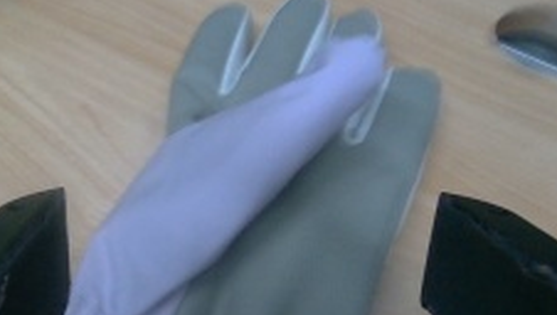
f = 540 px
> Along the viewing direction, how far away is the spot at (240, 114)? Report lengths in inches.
8 inches
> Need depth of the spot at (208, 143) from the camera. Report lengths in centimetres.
19 centimetres
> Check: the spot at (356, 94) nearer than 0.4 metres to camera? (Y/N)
Y
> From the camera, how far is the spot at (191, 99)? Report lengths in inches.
9 inches
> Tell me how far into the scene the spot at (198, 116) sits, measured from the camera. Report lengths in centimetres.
23 centimetres
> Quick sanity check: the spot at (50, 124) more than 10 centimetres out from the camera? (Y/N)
Y
